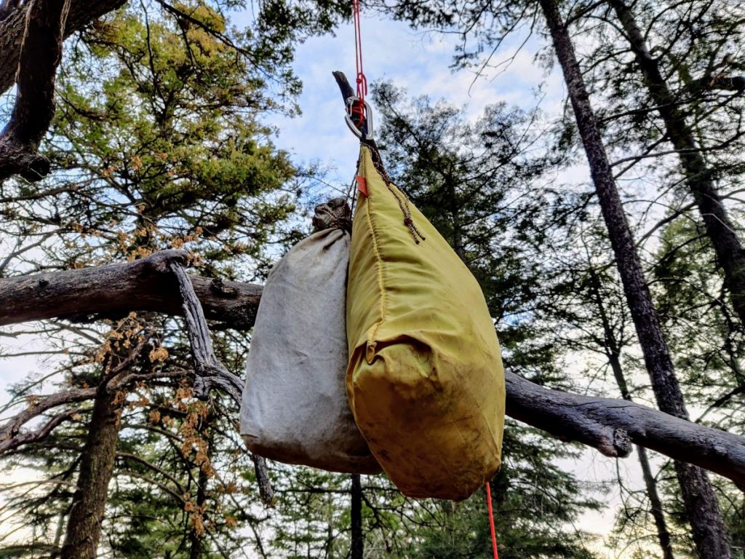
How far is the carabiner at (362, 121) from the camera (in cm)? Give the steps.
Edges: (356, 96), (359, 139)
Real size: about 14.9 cm
Size in pixels = sqrt((359 - 356)^2 + (139 - 96)^2) = 43 px
Focal length: about 460 px
Distance from the camera = focal length * real size / size in pixels = 460 * 14.9 / 43 = 159.4 cm
